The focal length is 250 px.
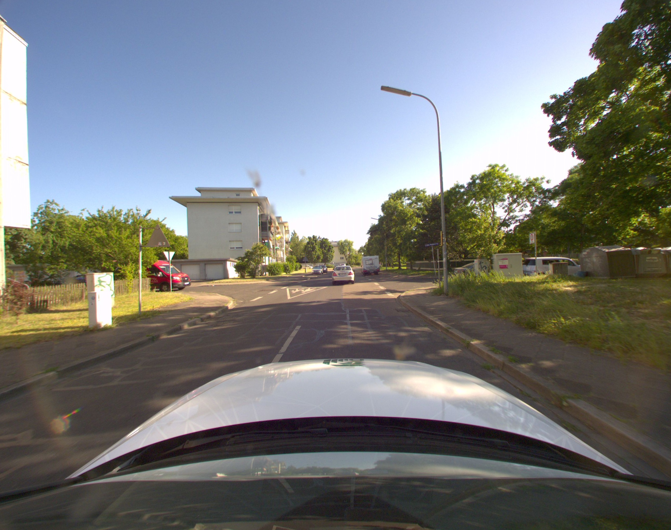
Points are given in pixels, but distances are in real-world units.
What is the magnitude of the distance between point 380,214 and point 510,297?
28960 mm

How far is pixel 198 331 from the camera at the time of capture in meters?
6.83

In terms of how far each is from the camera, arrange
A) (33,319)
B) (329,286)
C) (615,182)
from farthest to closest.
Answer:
(329,286), (615,182), (33,319)

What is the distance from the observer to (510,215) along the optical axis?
25309 millimetres

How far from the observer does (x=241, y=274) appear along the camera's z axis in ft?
110

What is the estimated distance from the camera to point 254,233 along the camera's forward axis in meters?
40.0

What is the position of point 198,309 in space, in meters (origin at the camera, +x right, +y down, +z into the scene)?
(-5.46, 1.77, 9.70)

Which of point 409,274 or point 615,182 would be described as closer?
point 615,182

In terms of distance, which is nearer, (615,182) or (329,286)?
(615,182)

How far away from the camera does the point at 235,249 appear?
1562 inches

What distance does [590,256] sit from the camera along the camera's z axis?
13.9 m

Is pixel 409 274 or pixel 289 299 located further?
pixel 409 274

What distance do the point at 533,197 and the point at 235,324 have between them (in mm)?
28478

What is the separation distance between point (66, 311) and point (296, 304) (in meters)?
8.54

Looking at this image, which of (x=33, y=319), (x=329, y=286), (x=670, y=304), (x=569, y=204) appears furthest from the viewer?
(x=329, y=286)

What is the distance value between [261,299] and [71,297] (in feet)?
24.9

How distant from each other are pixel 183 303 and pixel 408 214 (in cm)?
2594

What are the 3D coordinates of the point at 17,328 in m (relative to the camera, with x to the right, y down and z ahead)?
(-8.66, 1.73, 6.74)

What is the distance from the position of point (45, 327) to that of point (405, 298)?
11452 millimetres

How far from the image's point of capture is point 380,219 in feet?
112

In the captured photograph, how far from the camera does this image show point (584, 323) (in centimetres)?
448

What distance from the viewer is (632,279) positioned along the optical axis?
11686mm

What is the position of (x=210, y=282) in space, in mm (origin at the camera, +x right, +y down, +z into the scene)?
(-13844, 2022, 26871)
